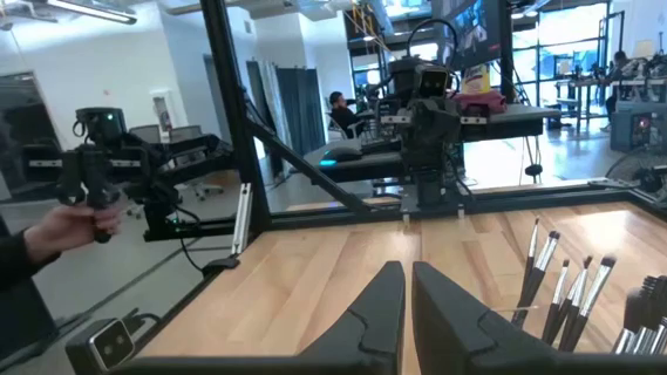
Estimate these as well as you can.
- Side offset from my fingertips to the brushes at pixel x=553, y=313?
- Should be 12.7 centimetres right.
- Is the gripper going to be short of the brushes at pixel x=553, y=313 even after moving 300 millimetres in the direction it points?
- Nope.
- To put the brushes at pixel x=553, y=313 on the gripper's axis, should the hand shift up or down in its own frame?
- You'd move down.
